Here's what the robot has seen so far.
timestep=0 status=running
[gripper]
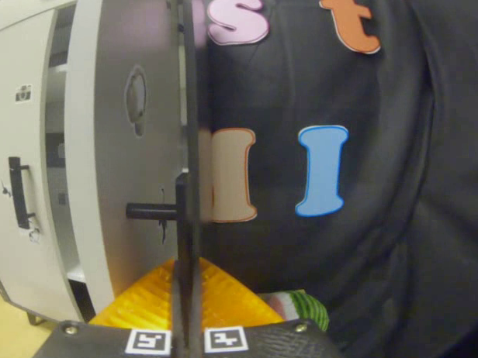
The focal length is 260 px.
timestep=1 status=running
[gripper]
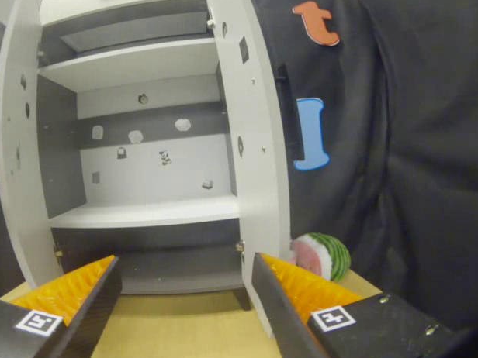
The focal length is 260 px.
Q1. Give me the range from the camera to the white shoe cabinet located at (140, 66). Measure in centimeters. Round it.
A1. 58cm

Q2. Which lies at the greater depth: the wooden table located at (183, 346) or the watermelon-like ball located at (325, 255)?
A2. the watermelon-like ball

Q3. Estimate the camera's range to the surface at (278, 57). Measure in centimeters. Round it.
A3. 87cm

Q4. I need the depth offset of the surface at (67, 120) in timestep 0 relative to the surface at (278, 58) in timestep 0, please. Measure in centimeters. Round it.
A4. -56cm

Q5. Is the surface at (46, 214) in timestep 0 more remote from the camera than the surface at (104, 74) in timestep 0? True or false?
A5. true

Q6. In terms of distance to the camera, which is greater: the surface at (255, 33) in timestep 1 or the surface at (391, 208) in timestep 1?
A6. the surface at (391, 208) in timestep 1

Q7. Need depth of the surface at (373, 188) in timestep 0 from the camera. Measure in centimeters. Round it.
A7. 72cm

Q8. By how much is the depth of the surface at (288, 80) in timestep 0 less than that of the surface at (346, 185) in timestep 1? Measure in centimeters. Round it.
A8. 34cm

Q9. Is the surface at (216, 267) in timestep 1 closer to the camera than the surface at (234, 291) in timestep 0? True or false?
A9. false

